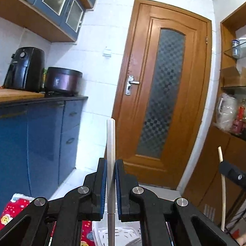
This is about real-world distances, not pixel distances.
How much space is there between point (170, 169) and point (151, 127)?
492 mm

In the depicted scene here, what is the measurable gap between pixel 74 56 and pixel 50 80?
431mm

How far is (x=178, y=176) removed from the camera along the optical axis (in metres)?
1.370

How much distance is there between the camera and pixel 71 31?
3.375ft

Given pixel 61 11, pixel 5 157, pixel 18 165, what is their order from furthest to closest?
1. pixel 61 11
2. pixel 18 165
3. pixel 5 157

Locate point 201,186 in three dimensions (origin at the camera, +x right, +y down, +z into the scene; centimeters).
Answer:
(67.6, 52.7, 98.4)

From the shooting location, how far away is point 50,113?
2.445 feet

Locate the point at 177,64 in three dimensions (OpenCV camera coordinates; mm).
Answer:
(518, -545, 1191)

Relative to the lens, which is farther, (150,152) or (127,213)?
(150,152)

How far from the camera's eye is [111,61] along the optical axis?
122.3cm

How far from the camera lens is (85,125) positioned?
1.346 m

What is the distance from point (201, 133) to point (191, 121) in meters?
0.168

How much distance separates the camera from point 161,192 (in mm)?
1328

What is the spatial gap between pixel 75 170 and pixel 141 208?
151.0 cm

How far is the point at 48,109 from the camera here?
71.5 centimetres

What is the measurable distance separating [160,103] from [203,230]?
1281 mm

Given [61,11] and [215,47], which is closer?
[61,11]

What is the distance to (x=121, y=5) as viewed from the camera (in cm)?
109.4

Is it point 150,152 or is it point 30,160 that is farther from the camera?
point 150,152

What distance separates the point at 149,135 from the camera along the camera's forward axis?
1.332m

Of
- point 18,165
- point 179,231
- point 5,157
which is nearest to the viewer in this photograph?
point 179,231

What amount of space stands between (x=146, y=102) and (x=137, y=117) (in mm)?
160

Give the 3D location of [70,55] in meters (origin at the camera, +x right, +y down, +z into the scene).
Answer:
(-0.512, -0.673, 1.226)
